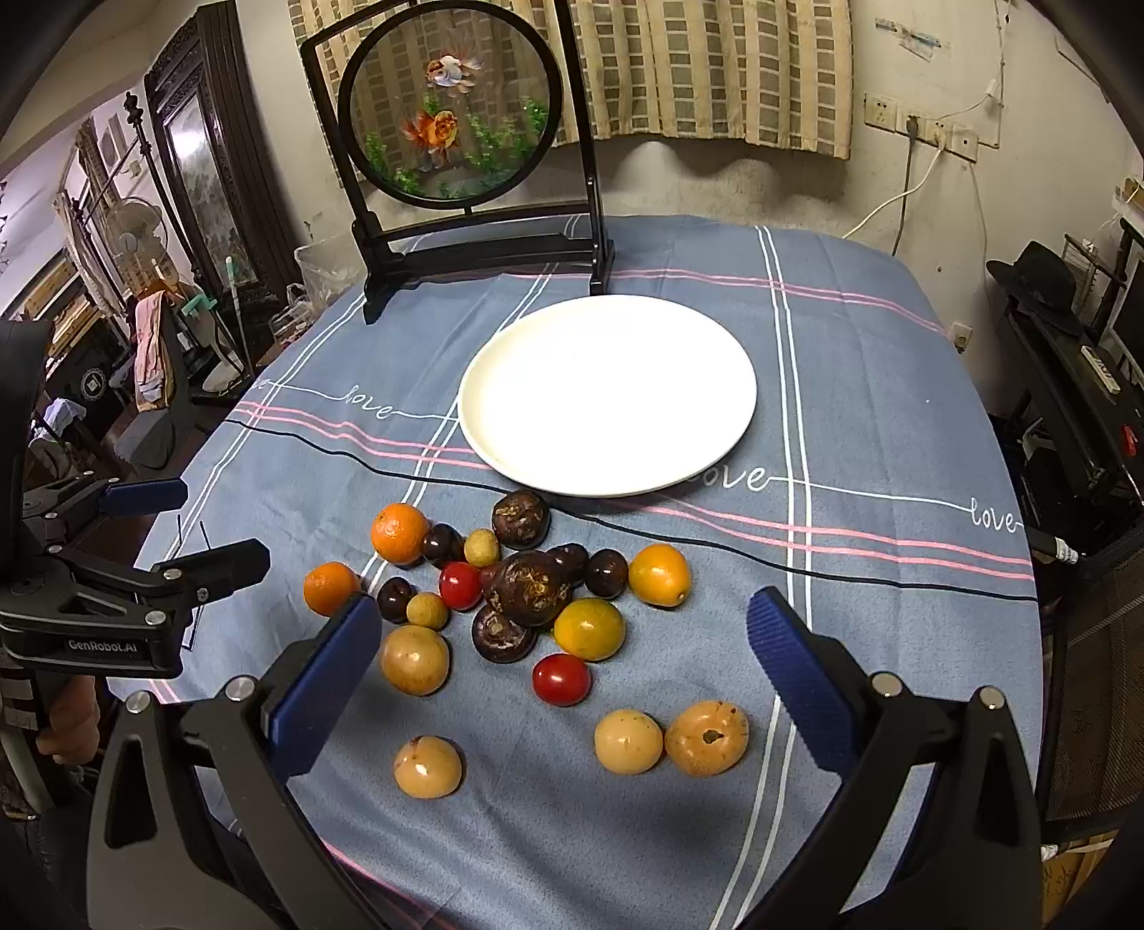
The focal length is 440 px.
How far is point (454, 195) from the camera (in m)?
0.49
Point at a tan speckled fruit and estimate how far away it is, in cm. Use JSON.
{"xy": [427, 767], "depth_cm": 19.6}
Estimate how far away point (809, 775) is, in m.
0.18
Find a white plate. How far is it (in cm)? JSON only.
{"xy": [613, 395], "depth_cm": 39.2}
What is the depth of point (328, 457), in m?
0.40
